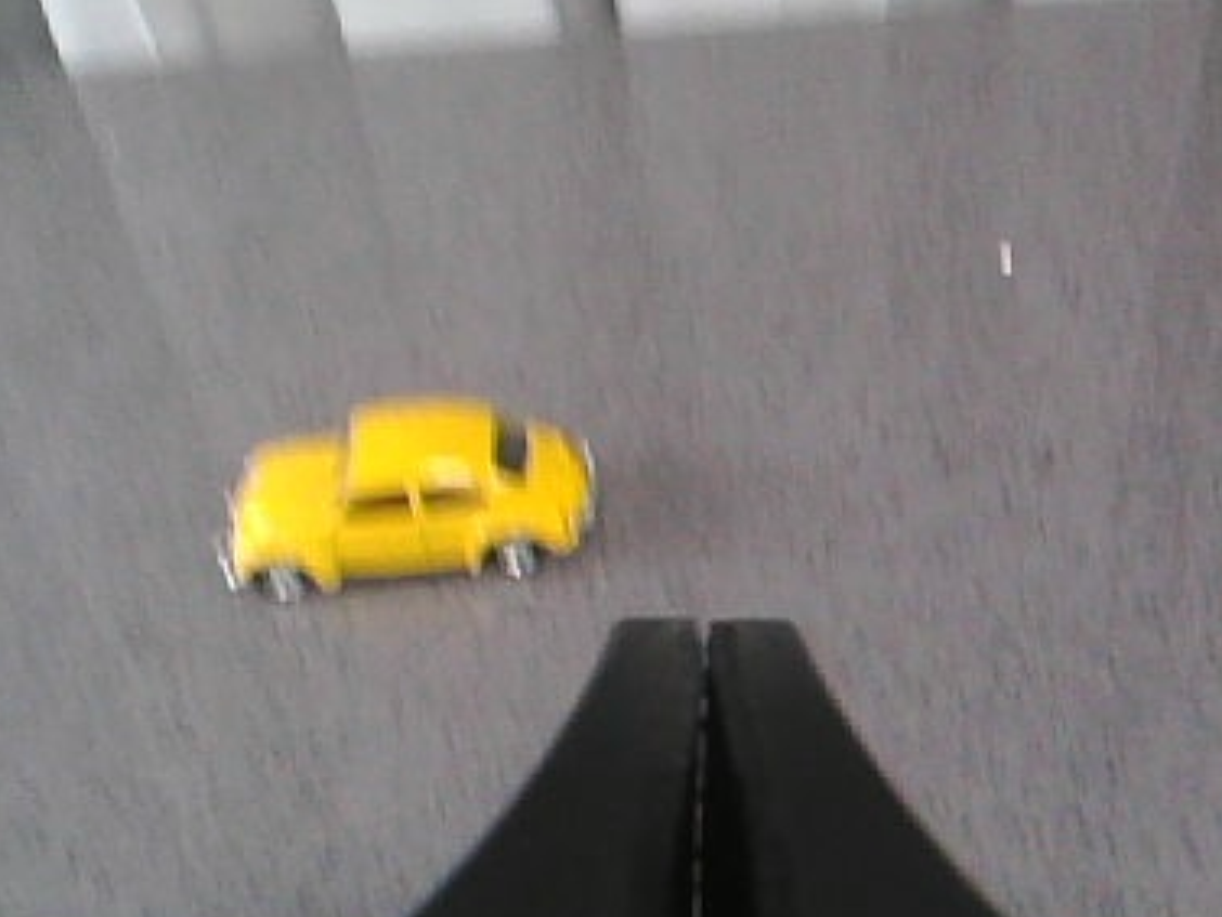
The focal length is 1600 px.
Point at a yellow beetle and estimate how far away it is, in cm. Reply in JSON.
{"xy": [433, 482], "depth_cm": 46.3}
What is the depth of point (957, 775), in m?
0.410
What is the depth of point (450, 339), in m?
0.568
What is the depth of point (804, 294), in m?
0.572
